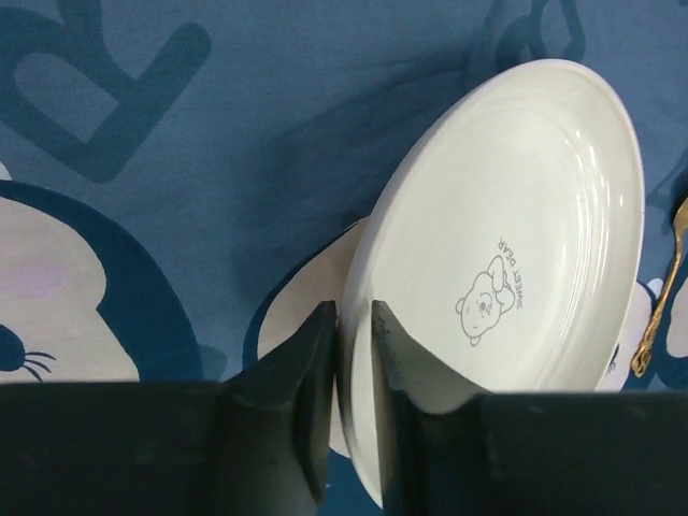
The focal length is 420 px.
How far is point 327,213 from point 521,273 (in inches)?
4.18

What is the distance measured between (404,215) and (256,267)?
0.06 meters

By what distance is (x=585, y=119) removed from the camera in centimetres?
18.1

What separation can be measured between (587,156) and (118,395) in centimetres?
21.5

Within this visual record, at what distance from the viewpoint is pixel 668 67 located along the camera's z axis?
22.3 cm

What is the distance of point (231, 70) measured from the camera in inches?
5.22

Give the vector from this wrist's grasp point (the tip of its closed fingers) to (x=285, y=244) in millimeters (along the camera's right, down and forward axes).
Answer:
(-25, -25, 9)

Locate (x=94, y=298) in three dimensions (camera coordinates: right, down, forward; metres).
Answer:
(-0.083, 0.013, 0.135)

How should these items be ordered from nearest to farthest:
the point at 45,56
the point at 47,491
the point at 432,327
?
1. the point at 47,491
2. the point at 45,56
3. the point at 432,327

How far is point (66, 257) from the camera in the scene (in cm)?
12.8

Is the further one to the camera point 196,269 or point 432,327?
point 432,327

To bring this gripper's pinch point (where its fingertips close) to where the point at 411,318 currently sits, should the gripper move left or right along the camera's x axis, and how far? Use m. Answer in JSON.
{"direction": "right", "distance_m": 0.025}

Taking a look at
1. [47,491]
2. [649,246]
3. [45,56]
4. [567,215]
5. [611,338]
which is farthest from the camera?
[649,246]

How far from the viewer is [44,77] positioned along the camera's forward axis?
113mm

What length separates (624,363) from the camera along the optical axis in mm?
307

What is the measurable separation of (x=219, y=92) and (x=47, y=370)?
106 millimetres

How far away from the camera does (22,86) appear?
0.367 feet

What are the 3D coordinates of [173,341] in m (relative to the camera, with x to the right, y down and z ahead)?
(-0.064, 0.030, 0.151)

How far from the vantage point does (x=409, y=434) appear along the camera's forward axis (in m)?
0.05

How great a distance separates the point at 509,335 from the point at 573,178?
0.08 metres

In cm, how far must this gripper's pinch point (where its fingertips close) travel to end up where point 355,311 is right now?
1.9

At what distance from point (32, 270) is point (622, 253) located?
25.8cm

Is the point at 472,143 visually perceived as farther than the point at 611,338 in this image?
No

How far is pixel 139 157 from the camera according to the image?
129 mm

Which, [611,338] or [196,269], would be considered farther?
[611,338]

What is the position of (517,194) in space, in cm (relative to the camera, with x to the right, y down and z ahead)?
(7.5, -2.9, 18.8)

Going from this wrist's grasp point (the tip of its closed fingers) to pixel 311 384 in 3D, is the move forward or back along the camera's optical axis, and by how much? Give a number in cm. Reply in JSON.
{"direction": "back", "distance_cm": 7.1}
